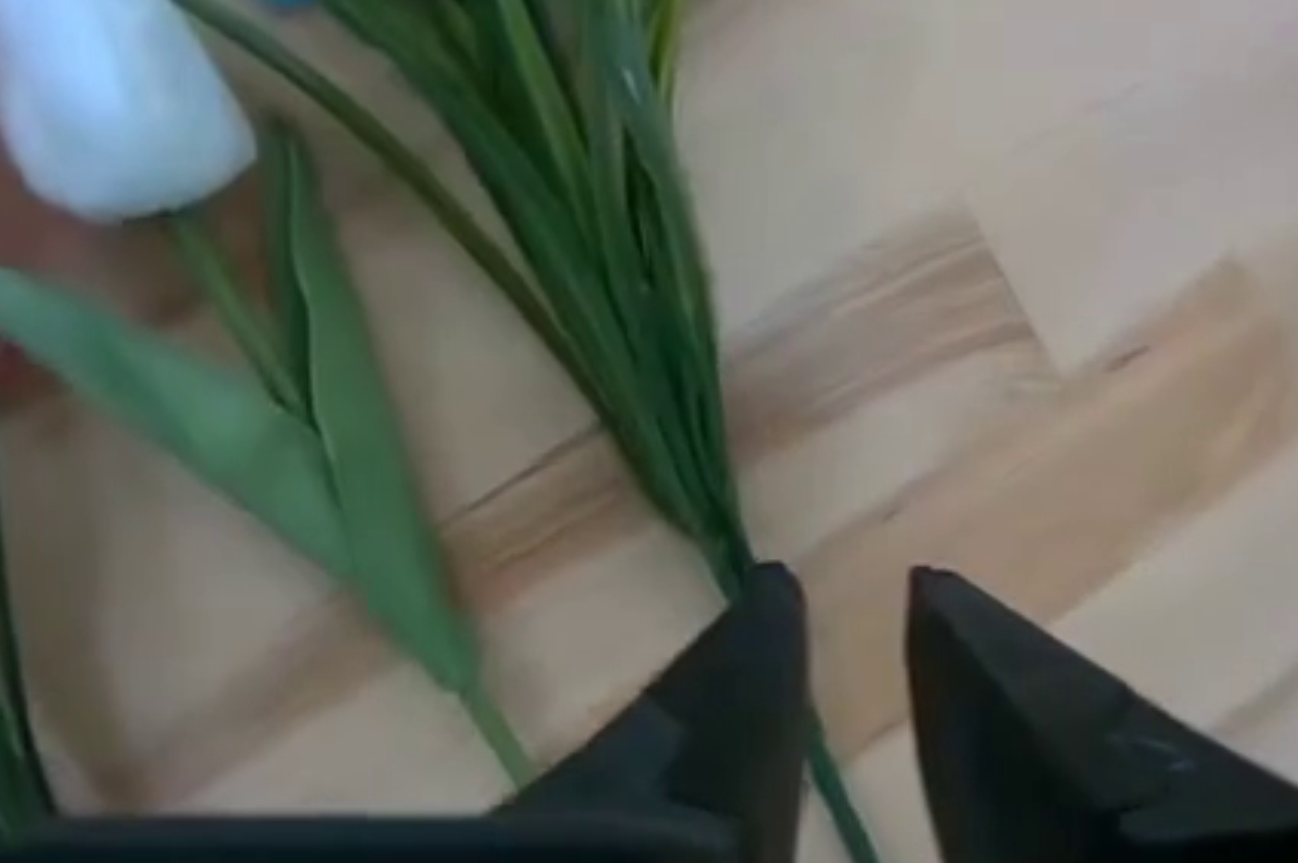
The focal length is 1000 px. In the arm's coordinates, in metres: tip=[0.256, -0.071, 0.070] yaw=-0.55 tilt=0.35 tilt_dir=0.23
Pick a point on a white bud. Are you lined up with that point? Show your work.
White bud: pixel (81, 84)
Spot straight below the gripper: (722, 499)
Gap right in the image ~ -0.092 m
Gap up in the image ~ 0.063 m
Image right, in the arm's axes = (cos(yaw), sin(yaw)) = (cos(-0.55), sin(-0.55)) = (0.853, -0.523)
Image up, in the arm's axes = (-sin(yaw), cos(yaw)) = (0.523, 0.853)
Move = gap right * image right + gap up * image up = -0.092 * (0.853, -0.523) + 0.063 * (0.523, 0.853) = (-0.046, 0.102) m
Target = tip + move = (0.256, -0.071) + (-0.046, 0.102) = (0.210, 0.031) m
Distance to move = sqrt((-0.046)**2 + 0.102**2) = 0.112 m
Lined up (within 0.02 m)? 0.112 >= 0.02, so no
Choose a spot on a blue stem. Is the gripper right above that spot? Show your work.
Blue stem: pixel (653, 396)
Spot straight below the gripper: (722, 499)
Gap right in the image ~ -0.013 m
Gap up in the image ~ 0.020 m
Image right, in the arm's axes = (cos(yaw), sin(yaw)) = (cos(-0.55), sin(-0.55)) = (0.853, -0.523)
Image up, in the arm's axes = (-sin(yaw), cos(yaw)) = (0.523, 0.853)
Move = gap right * image right + gap up * image up = -0.013 * (0.853, -0.523) + 0.020 * (0.523, 0.853) = (-0.001, 0.024) m
Target = tip + move = (0.256, -0.071) + (-0.001, 0.024) = (0.255, -0.047) m
Distance to move = sqrt((-0.001)**2 + 0.024**2) = 0.024 m
Lined up (within 0.02 m)? 0.024 >= 0.02, so no
